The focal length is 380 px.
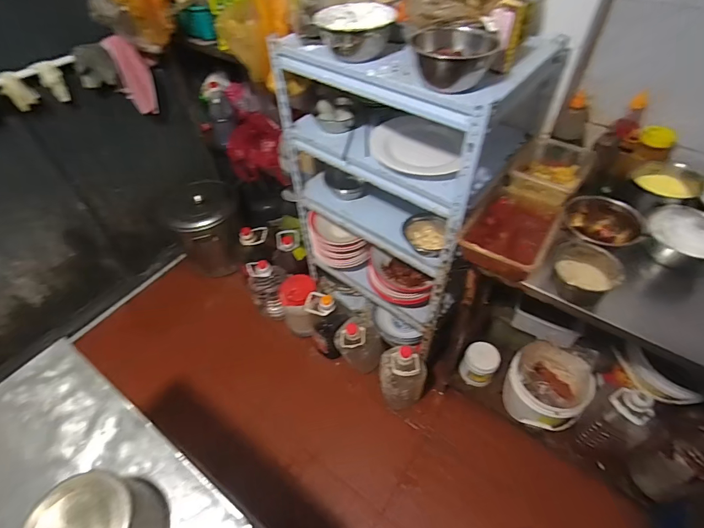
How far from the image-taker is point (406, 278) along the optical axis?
50.54 inches

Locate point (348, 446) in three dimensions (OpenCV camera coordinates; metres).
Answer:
(-0.012, 0.702, 1.458)

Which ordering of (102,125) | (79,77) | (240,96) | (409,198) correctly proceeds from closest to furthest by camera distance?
(409,198)
(79,77)
(102,125)
(240,96)

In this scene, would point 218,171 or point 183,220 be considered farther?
point 218,171

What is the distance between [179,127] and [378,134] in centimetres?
123.4

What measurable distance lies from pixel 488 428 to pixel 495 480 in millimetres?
188

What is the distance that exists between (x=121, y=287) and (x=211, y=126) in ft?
3.134

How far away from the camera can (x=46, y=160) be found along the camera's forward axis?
4.842 ft

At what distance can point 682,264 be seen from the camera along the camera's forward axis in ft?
2.885

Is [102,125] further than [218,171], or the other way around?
[218,171]

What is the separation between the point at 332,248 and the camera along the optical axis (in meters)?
1.363

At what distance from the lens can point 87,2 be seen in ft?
4.427

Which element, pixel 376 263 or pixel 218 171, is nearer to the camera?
pixel 376 263

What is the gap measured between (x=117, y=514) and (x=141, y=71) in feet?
5.249

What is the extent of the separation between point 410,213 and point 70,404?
0.939 metres

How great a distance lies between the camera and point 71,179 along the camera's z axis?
5.168 feet

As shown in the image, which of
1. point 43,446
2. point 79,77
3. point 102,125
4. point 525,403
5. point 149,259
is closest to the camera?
point 43,446

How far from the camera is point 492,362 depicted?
1352 millimetres

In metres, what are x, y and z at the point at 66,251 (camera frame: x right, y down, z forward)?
(-1.281, -0.059, 1.702)

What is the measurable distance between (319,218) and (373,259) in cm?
24.1

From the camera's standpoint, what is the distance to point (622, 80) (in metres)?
1.015

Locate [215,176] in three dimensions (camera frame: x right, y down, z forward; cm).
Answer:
(-75.8, -48.7, 211.2)

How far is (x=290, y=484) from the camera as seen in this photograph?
1334mm
